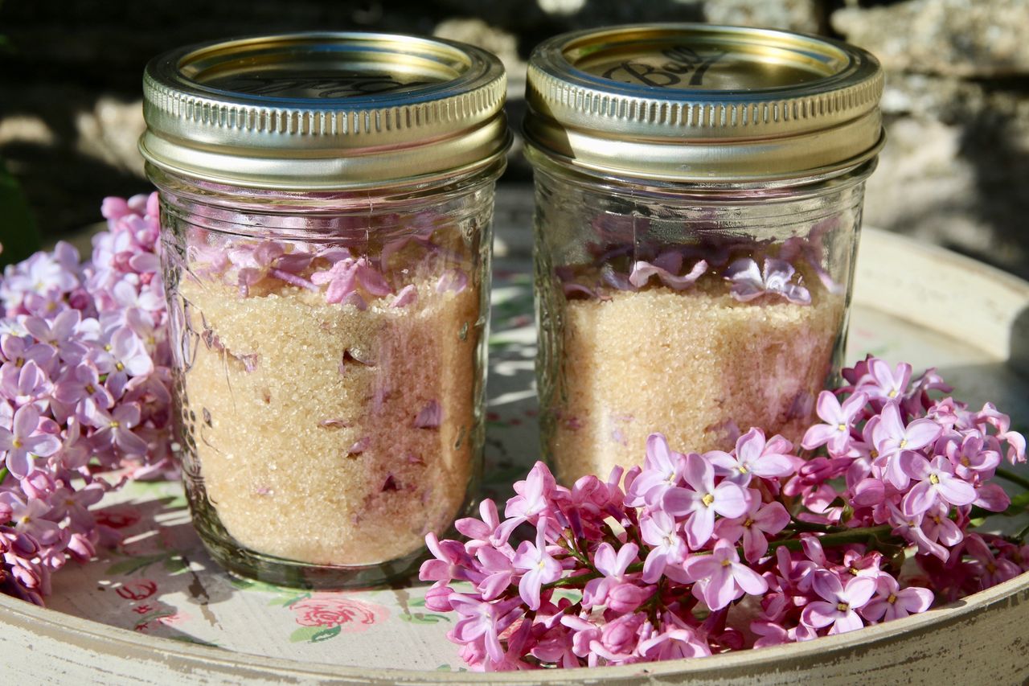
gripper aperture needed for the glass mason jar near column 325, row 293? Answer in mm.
Around 65 mm across.
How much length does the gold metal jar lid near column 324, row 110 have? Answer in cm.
Estimated 7.1 cm.
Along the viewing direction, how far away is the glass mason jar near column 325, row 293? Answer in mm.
Roughly 341 mm from the viewpoint.
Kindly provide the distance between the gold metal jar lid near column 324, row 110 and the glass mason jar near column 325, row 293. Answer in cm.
About 3.7 cm apart.
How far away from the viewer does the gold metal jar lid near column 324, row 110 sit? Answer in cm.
Approximately 32.8 cm.
